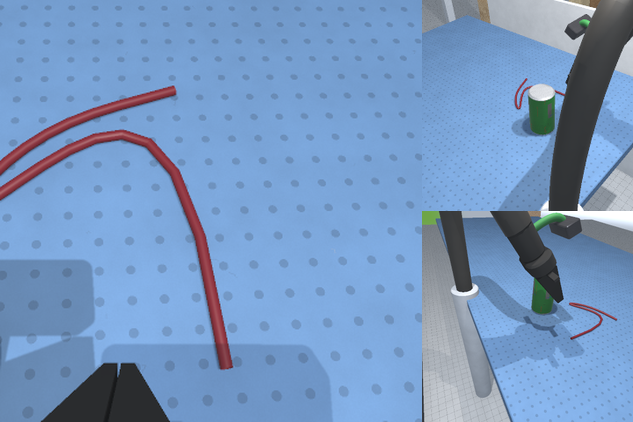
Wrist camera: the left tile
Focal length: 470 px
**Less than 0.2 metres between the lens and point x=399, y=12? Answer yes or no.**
no

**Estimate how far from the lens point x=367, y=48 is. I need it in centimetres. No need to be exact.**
37 centimetres

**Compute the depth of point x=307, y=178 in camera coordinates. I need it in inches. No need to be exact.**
12 inches

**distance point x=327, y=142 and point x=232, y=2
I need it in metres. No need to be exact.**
0.14 metres

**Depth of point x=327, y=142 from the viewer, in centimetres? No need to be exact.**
32 centimetres

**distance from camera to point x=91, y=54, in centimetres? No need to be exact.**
33 centimetres

